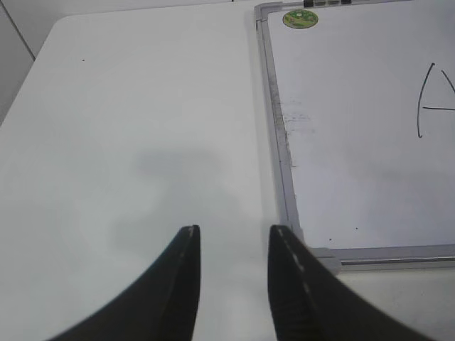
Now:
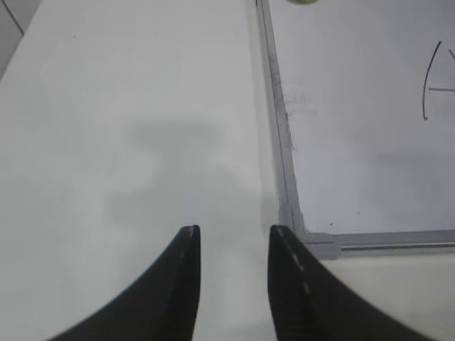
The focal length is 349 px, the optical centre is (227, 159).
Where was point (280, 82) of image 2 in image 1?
[279, 102]
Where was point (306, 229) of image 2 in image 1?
[306, 244]
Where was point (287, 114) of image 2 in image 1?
[287, 133]
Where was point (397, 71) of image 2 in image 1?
[392, 91]
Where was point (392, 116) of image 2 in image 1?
[388, 135]
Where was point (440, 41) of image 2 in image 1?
[433, 63]
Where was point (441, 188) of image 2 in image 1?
[437, 204]
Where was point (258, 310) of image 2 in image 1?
[260, 325]
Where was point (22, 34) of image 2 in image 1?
[33, 59]
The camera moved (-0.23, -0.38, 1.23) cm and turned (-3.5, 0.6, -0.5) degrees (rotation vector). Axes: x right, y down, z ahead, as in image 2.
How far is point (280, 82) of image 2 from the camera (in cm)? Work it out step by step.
Same point in image 1: (279, 102)
Lens distortion: small
Without the rotation = (279, 102) rotated by (3.5, -0.6, 0.5) degrees = (276, 80)
Disparity in x = 276 - 280 = -4 px, too small to triangulate
Depth ≈ 42.9 cm
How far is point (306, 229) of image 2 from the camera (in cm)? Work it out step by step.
Same point in image 1: (306, 244)
Lens distortion: small
Without the rotation = (306, 244) rotated by (3.5, -0.6, 0.5) degrees = (301, 222)
Disparity in y = 222 - 229 = -7 px, too small to triangulate
Depth ≈ 31.8 cm
